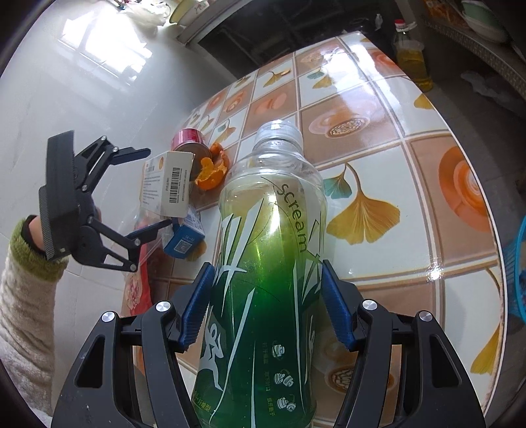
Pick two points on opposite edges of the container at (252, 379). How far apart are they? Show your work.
True size: about 5.2 cm
Opposite edges: (217, 272), (320, 278)
Size in pixels = sqrt((320 - 217)^2 + (278 - 272)^2) = 103 px
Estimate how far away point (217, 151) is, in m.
0.297
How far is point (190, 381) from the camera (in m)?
0.158
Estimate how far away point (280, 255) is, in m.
0.087
